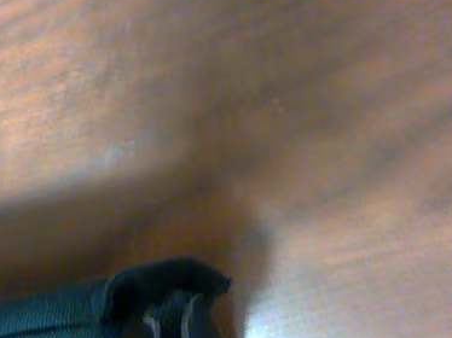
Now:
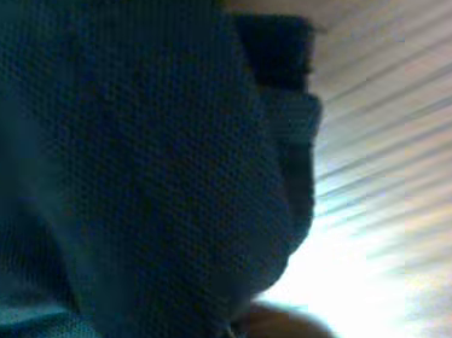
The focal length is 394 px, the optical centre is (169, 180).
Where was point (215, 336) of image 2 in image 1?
on the gripper
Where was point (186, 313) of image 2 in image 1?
moved
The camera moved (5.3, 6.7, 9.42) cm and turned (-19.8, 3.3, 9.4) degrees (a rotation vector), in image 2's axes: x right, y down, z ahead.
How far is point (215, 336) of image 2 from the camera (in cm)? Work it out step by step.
In image 1: it moves with the camera, so can't triangulate
Estimated depth ≈ 7.0 cm
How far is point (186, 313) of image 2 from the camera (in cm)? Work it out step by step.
In image 1: it moved, so can't triangulate
Estimated depth ≈ 7.6 cm
